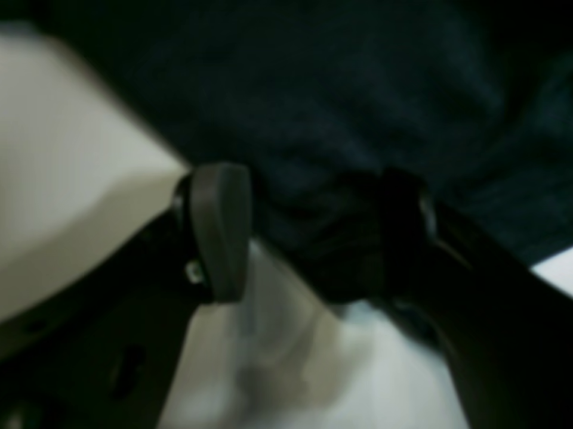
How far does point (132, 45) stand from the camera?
124mm

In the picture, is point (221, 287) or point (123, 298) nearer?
point (123, 298)

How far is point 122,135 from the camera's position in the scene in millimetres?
128

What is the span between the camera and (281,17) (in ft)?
0.395

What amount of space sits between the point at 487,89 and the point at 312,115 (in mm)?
68

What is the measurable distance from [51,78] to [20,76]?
1.2cm

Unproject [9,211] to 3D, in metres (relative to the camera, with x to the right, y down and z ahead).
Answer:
(-0.104, -0.001, 0.132)

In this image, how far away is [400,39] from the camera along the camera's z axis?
11.9 centimetres

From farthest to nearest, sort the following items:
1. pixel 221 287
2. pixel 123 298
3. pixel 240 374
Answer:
pixel 240 374 → pixel 221 287 → pixel 123 298

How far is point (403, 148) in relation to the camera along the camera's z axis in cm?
12.5

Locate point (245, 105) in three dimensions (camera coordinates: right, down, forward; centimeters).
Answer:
(-1.5, -4.1, 12.5)

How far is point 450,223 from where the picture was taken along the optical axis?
0.245 ft

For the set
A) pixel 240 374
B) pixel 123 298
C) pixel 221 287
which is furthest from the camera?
pixel 240 374

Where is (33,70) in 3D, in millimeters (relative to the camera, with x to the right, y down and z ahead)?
(-93, -54, 129)

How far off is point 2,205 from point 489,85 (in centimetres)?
19.1

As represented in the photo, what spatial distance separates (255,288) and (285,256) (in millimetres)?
17

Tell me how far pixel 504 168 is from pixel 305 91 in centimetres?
8.2

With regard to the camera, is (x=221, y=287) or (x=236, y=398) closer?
(x=221, y=287)

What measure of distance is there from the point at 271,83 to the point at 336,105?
2.6cm

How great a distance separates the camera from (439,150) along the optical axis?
4.86 inches

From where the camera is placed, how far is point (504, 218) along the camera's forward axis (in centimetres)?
11.9

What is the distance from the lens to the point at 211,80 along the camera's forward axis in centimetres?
12.5
